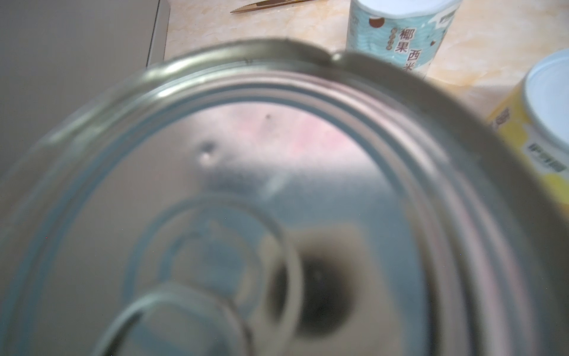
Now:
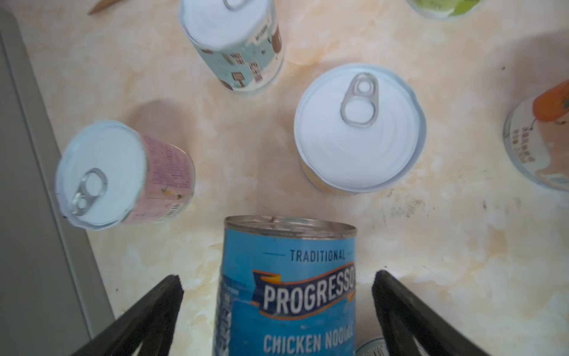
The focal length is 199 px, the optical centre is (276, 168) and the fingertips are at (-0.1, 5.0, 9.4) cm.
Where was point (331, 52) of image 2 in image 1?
[489, 79]
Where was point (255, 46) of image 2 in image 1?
[433, 29]
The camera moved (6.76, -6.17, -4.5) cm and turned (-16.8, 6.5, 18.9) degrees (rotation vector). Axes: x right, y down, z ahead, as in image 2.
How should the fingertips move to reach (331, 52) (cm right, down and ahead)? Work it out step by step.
Match in image 1: (489, 79)
Lens distortion: small
Corrected for the turn = (489, 79) rotated by (16.8, -6.5, -18.9) degrees = (437, -64)
Parallax in y = -64 - 52 = -116 px
Pixels from centre = -64 - 168 = -232 px
Depth = (focal length × move down - pixels from centre × move ahead) / parallax = (199 × (-6.17) - (-232) × (-4.5)) / (-116) = (-1227.83 - 1044) / (-116) = -2271.83 / (-116) = 19.6 cm
Right of the camera ≈ 5.4 cm
Down from the camera ≈ -10.7 cm
From the fingertips = (right, down, depth) - fingertips = (5.4, -10.7, 19.6) - (-0.1, 5.0, 9.4) = (5.5, -15.7, 10.2) cm
If I closed now, would that point be between the fingertips? no
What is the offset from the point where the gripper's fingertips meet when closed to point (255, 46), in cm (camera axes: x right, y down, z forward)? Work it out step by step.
Match in image 1: (433, 29)
Lens distortion: small
Corrected for the turn = (433, 29) rotated by (16.8, -6.5, -18.9) degrees = (370, -124)
Parallax in y = -124 - 46 = -170 px
Pixels from centre = -124 - 168 = -292 px
Depth = (focal length × move down - pixels from centre × move ahead) / parallax = (199 × (-6.17) - (-292) × (-4.5)) / (-170) = (-1227.83 - 1314) / (-170) = -2541.83 / (-170) = 15.0 cm
Right of the camera ≈ -1.6 cm
Down from the camera ≈ -8.6 cm
From the fingertips = (right, down, depth) - fingertips = (-1.6, -8.6, 15.0) - (-0.1, 5.0, 9.4) = (-1.5, -13.6, 5.6) cm
If I closed now, would that point be between the fingertips? no
